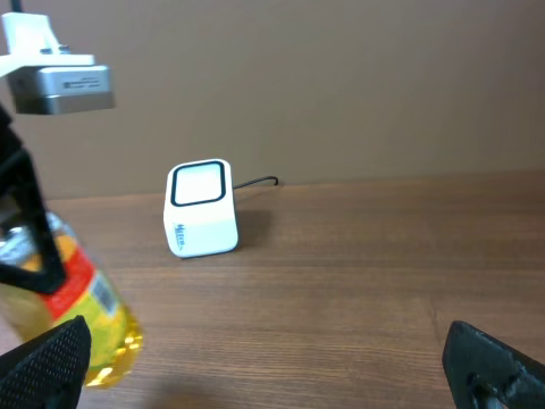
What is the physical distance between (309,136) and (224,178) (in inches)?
6.81

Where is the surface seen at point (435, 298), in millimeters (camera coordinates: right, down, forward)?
(156, 90, 354)

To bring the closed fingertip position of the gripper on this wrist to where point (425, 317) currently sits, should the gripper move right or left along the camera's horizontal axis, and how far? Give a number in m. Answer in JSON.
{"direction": "right", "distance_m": 0.140}

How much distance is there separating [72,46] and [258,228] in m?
0.418

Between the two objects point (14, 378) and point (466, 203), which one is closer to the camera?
point (14, 378)

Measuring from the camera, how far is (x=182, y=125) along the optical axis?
612 mm

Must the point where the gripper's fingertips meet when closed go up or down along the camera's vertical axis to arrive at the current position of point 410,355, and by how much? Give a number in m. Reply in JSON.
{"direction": "down", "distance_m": 0.088}

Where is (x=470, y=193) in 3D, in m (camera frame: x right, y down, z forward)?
(0.281, -0.015, 0.525)

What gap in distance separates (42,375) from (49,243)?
13.8 cm

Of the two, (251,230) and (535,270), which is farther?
(251,230)

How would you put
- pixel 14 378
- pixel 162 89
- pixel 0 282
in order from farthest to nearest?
pixel 162 89
pixel 0 282
pixel 14 378

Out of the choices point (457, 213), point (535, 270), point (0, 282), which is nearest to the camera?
point (0, 282)

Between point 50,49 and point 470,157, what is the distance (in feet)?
1.855

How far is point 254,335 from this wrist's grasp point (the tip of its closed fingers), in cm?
26.1

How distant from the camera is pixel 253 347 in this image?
0.328m

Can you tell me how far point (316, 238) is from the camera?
474 mm

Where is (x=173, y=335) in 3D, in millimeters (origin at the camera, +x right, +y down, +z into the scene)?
(-96, 126, 353)

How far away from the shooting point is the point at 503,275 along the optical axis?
14.55 inches

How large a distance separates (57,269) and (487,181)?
22.41 inches

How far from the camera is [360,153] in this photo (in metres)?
0.590

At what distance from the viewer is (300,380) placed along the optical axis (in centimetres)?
29.3

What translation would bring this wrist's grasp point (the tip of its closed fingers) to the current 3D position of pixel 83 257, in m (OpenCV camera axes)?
(-0.110, -0.003, 0.120)

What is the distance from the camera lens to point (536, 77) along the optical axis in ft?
1.643

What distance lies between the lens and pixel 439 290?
36.3 centimetres

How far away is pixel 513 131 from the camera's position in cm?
53.8

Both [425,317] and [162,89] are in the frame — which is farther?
[162,89]

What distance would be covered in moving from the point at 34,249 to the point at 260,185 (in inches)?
18.67
